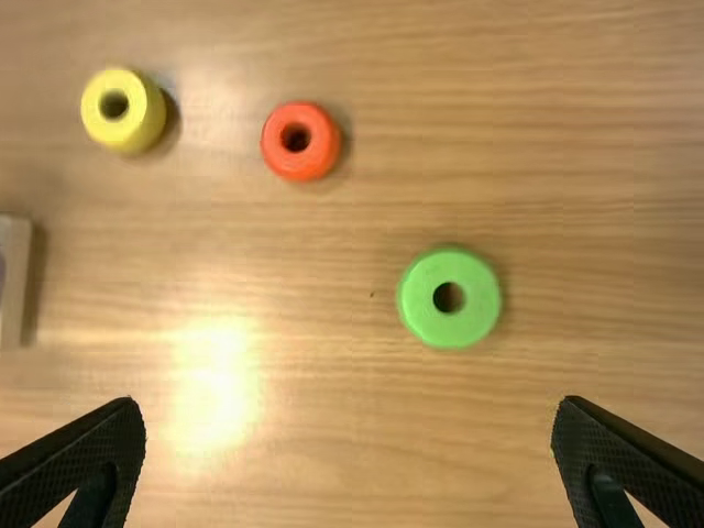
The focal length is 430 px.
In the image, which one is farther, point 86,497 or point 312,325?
point 312,325

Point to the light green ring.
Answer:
(448, 329)

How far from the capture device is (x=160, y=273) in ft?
0.857

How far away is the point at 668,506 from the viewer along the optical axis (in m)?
0.062

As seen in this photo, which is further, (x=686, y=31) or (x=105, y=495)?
(x=686, y=31)

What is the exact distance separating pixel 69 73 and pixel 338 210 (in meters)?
0.199

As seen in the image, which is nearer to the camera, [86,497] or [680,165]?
[86,497]

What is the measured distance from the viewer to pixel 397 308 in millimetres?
239

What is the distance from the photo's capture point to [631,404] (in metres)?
0.220

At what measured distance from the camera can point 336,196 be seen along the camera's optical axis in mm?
245

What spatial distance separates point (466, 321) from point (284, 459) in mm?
133

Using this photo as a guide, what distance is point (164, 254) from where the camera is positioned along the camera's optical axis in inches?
10.27

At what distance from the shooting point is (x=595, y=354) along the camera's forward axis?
0.223 m

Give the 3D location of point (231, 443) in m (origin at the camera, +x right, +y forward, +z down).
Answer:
(-0.068, 0.253, 0.106)

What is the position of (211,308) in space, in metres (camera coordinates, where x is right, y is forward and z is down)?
(-0.080, 0.256, 0.026)

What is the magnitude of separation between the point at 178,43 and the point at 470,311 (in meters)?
0.235

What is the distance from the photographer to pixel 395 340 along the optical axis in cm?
23.9

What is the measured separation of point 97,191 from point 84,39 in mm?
99
